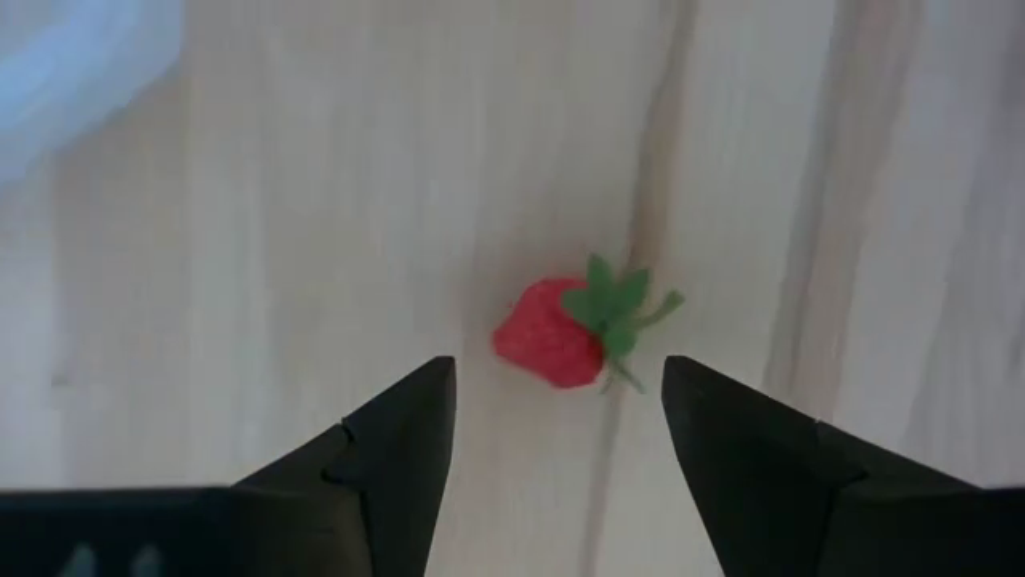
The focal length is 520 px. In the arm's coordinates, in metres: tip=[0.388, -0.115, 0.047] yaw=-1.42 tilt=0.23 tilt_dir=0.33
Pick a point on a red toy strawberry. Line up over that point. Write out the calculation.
Red toy strawberry: pixel (570, 327)
Going straight down, the gripper lands at: (558, 342)
Error right in the image: about 0.004 m
Error up in the image: about 0.004 m
Image right, in the arm's axes = (cos(yaw), sin(yaw)) = (cos(-1.42), sin(-1.42)) = (0.150, -0.989)
Image up, in the arm's axes = (-sin(yaw), cos(yaw)) = (0.989, 0.150)
Move = error right * image right + error up * image up = 0.004 * (0.150, -0.989) + 0.004 * (0.989, 0.150) = (0.005, -0.003) m
Target = tip + move = (0.388, -0.115) + (0.005, -0.003) = (0.393, -0.118) m
Distance to move = sqrt(0.005^2 + (-0.003)^2) = 0.006 m
Lined up already (within 0.02 m)? 0.006 < 0.02, so yes
